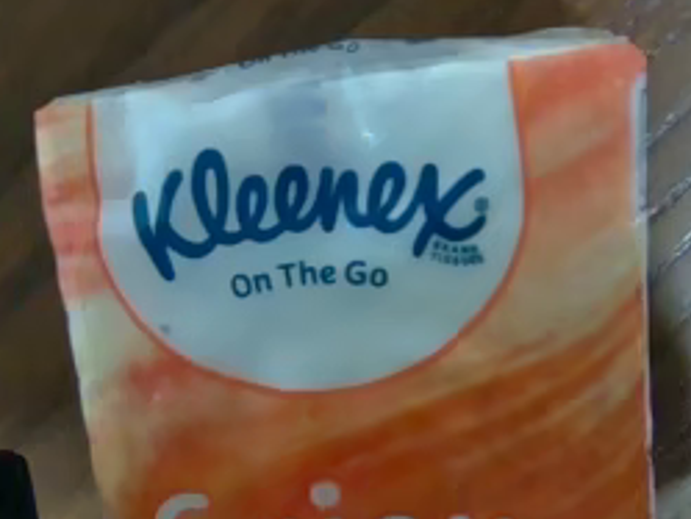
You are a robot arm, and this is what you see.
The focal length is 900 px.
- Let me know the depth of the spot at (12, 29). [meters] Digits only.
= 0.103
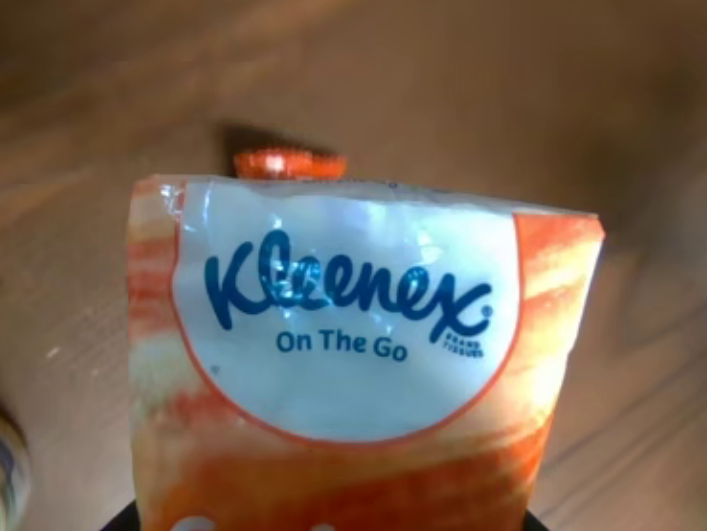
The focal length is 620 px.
- Let me know the depth of the spot at (250, 79). [meters] Digits only.
= 0.274
